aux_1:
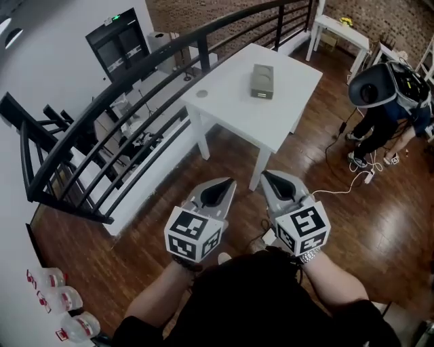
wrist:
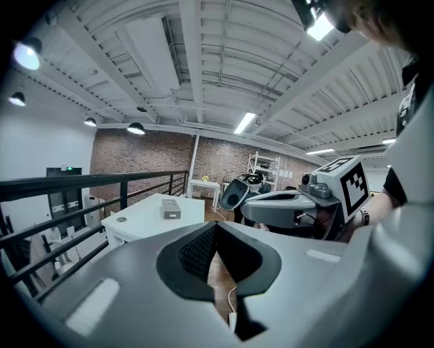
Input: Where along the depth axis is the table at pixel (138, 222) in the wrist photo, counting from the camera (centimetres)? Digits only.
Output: 47
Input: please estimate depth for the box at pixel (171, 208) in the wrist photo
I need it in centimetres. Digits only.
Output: 65
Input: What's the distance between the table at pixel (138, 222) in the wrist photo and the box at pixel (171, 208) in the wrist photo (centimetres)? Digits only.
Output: 23
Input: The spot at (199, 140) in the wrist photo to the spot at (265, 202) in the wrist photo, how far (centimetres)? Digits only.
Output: 375
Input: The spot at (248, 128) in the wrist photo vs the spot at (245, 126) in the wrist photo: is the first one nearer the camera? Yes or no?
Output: No.
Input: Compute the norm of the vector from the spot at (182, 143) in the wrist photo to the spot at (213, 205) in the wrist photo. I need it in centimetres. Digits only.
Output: 242
